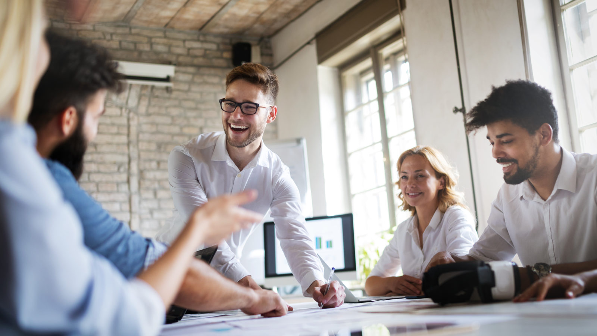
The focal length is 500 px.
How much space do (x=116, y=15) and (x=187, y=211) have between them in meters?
3.99

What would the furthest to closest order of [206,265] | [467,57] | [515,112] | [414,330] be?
[467,57] → [515,112] → [206,265] → [414,330]

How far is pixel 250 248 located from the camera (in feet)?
15.5

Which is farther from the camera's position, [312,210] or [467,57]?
[312,210]

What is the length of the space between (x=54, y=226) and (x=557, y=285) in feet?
3.90

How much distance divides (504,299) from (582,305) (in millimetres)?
322

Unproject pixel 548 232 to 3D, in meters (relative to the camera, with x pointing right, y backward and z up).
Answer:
(0.88, -1.76, -0.23)

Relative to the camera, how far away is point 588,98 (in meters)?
3.19

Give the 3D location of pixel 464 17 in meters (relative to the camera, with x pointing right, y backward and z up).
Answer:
(1.23, -3.70, 1.12)

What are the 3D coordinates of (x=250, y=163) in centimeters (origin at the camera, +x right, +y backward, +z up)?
(-23, -235, 2)

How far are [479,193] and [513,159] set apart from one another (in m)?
1.79

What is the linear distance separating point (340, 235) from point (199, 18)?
331 centimetres

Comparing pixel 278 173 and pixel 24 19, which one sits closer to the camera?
pixel 24 19

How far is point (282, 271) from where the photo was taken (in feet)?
11.8

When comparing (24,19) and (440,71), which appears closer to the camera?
(24,19)

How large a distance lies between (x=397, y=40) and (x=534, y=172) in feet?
10.4

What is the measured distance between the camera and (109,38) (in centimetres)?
553

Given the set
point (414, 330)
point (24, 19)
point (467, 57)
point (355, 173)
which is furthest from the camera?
point (355, 173)

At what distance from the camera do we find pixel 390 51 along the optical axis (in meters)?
4.95

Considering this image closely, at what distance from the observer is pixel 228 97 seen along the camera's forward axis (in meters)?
2.41

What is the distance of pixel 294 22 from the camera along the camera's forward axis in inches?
229

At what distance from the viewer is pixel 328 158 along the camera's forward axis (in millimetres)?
5359

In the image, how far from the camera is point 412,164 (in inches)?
109
